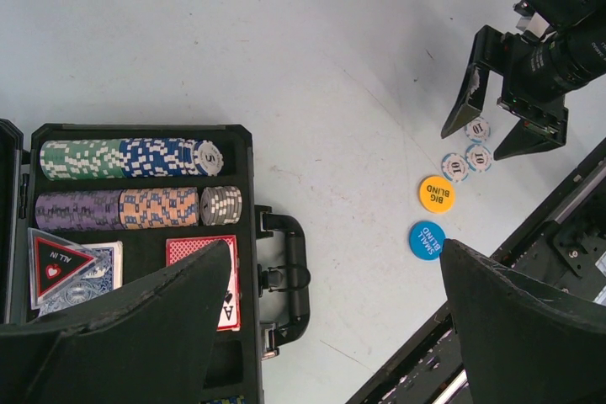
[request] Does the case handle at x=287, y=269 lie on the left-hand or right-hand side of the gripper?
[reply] Hmm, left.
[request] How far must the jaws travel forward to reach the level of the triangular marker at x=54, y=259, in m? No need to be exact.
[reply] Around 0.08 meters forward.
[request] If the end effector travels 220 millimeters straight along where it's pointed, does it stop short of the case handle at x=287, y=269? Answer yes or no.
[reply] no
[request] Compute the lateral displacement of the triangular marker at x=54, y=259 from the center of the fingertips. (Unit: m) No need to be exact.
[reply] Around 0.25 meters to the left.
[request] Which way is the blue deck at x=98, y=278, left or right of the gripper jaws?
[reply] Pretty sure it's left.
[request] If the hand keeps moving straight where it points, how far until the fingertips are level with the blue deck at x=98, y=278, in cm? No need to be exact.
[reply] The blue deck at x=98, y=278: 8 centimeters.
